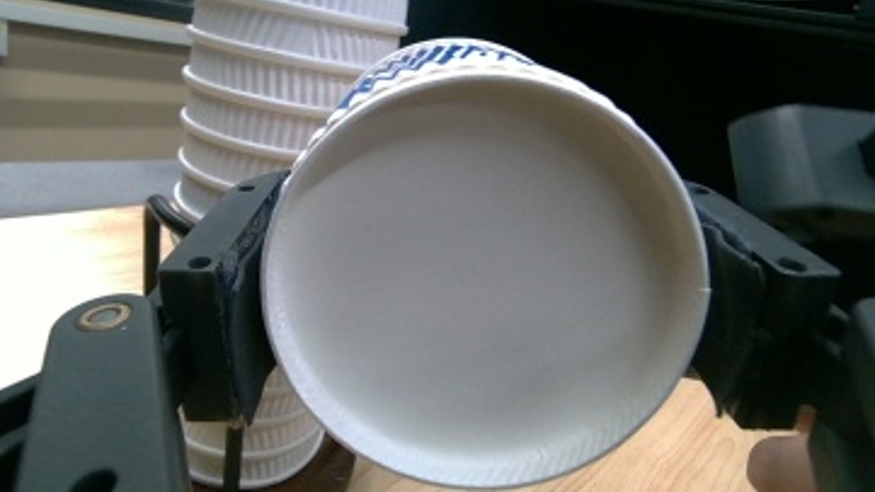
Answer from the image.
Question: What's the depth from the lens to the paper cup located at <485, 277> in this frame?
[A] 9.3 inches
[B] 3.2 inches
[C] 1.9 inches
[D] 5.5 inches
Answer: [B] 3.2 inches

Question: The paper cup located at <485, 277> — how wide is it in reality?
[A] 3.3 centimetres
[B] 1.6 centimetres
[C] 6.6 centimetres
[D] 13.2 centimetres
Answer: [C] 6.6 centimetres

